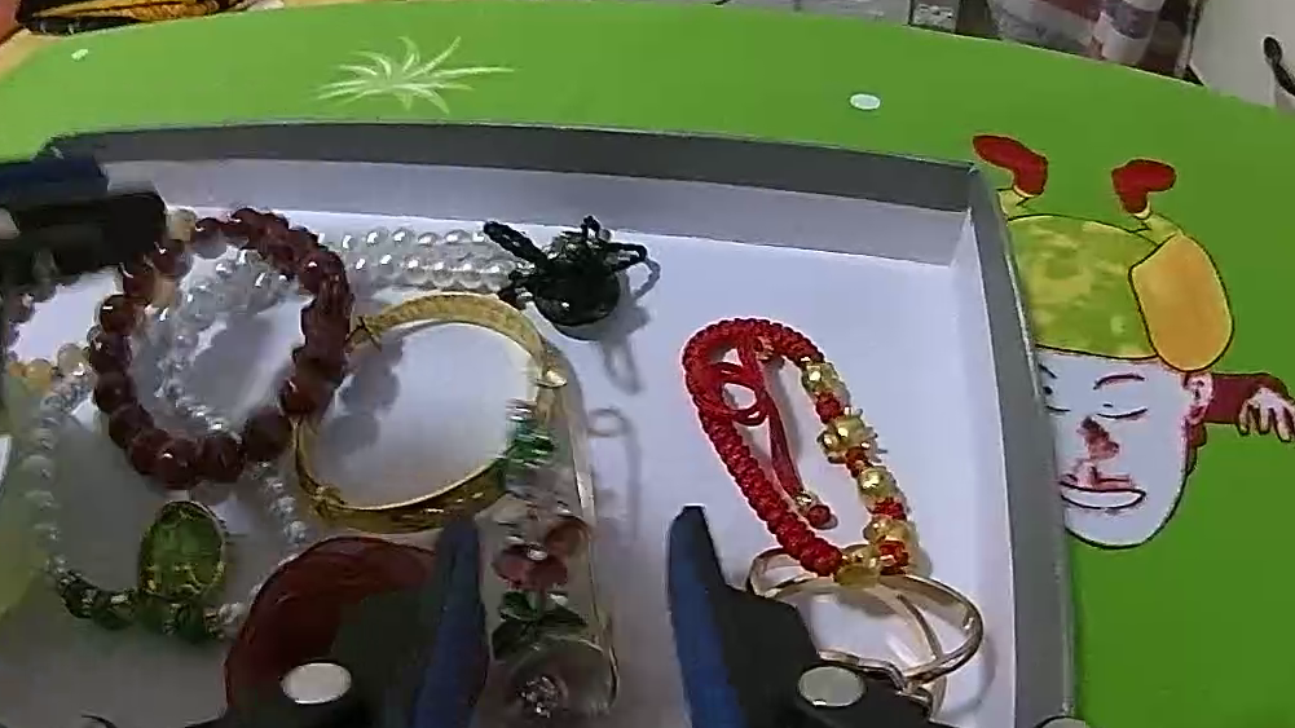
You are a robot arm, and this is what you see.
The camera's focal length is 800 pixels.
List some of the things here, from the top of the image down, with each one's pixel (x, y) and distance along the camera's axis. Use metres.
black hair clip: [573, 282]; 0.179 m
white pearl necklace: [237, 283]; 0.199 m
red braided bracelet: [727, 365]; 0.167 m
dark red bangle: [168, 459]; 0.158 m
gold bangle: [478, 492]; 0.148 m
gold bangle: [907, 594]; 0.123 m
dark red bangle: [295, 617]; 0.126 m

